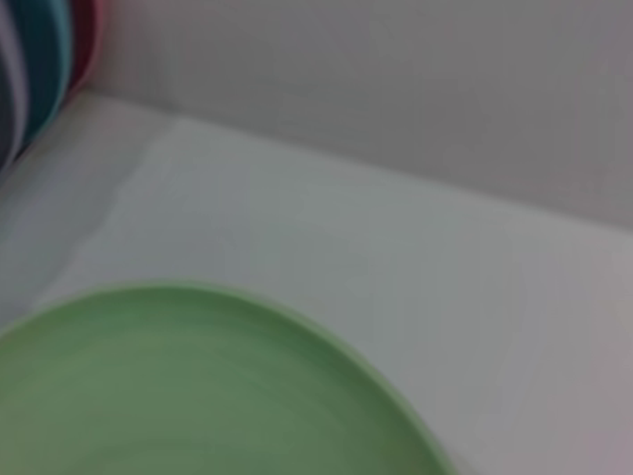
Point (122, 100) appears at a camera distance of 46.5 cm.
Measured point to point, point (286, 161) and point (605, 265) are 16.5 cm apart.
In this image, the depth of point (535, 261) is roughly 40.2 cm.
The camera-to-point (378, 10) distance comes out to 34.8 cm.
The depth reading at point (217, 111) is 43.4 cm.
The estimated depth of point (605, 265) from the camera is 40.0 cm.
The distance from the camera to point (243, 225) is 41.7 cm.
